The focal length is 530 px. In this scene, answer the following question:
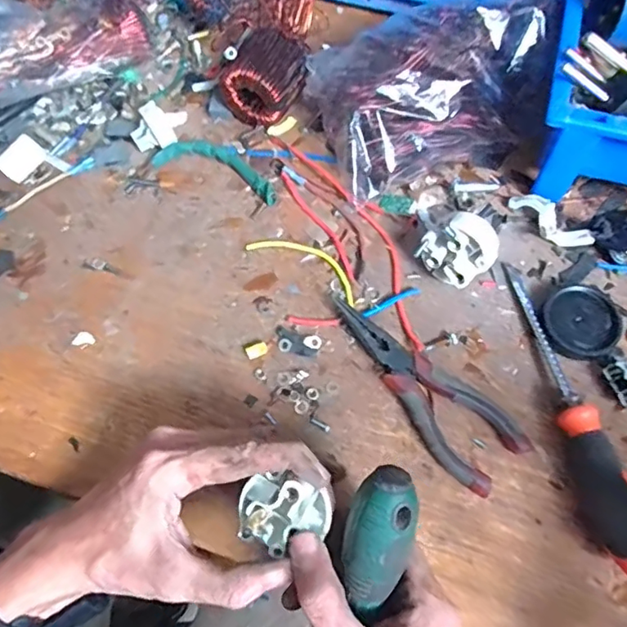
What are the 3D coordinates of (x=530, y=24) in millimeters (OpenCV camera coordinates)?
(163, -217, 407)

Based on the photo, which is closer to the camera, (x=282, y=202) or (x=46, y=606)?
(x=46, y=606)

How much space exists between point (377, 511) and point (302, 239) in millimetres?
228

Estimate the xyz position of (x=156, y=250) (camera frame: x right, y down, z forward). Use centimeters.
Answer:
(-12.1, -4.9, 41.3)

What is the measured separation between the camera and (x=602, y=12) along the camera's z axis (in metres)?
0.406

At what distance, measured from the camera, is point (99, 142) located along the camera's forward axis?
454 mm

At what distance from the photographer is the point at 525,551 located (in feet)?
1.074

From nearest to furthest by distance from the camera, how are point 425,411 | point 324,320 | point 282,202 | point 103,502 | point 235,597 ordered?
1. point 235,597
2. point 103,502
3. point 425,411
4. point 324,320
5. point 282,202

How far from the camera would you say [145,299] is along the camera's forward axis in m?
0.396

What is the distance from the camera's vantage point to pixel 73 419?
1.183 feet

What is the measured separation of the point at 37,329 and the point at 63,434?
83mm

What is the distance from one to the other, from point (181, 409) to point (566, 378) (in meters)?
0.262

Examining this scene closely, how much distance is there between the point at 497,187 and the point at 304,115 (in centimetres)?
18.0

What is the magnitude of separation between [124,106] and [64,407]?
10.12 inches

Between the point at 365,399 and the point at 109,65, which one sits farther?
the point at 109,65

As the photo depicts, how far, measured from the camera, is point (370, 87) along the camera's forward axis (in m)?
0.402

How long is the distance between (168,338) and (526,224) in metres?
0.287

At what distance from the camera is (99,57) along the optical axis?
0.444m

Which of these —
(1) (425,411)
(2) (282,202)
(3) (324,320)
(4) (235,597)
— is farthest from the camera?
(2) (282,202)

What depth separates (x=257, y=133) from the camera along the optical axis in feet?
1.484

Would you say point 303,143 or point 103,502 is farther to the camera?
point 303,143

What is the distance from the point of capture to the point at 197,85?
0.474m

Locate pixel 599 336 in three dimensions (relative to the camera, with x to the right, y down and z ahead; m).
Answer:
(0.198, 0.016, 0.372)
